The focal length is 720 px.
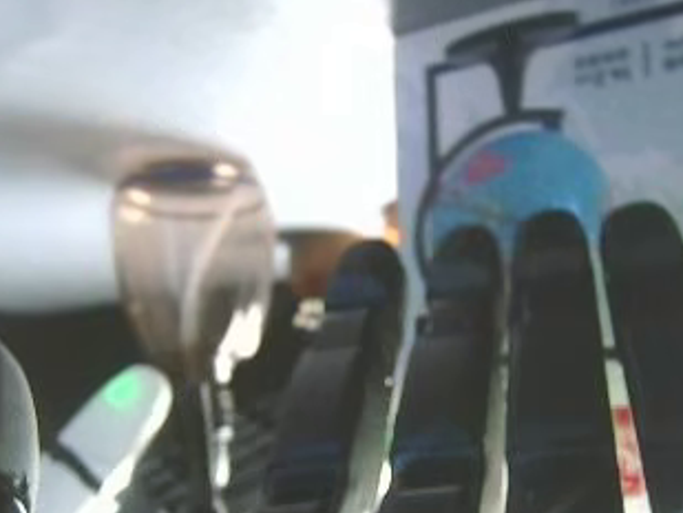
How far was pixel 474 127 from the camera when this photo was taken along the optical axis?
23.1 centimetres

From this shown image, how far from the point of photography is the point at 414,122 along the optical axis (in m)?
0.24

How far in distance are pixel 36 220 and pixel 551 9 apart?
35.3cm

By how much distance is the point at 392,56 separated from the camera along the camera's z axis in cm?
26.6

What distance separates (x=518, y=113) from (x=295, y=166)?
0.17m

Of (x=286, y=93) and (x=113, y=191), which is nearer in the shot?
(x=286, y=93)

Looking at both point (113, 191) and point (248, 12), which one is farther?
point (113, 191)

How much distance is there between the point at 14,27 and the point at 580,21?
6.79 inches

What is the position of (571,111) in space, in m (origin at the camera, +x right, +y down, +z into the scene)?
(0.066, -0.041, 0.218)

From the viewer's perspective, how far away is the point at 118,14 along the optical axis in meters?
0.23

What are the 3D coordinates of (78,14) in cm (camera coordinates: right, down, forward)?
(-8.1, -7.3, 23.5)

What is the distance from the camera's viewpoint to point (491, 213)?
0.730 ft

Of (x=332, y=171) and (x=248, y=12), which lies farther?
(x=332, y=171)

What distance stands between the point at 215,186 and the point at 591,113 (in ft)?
0.64

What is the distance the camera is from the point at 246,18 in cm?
23.9

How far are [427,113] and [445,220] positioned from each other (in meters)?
0.04

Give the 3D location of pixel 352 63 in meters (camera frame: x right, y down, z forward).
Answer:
(0.004, -0.067, 0.270)

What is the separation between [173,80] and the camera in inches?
10.98

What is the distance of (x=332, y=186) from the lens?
40.2 centimetres

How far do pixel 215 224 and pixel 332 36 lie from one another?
132 millimetres

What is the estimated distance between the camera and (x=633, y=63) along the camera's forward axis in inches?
8.39
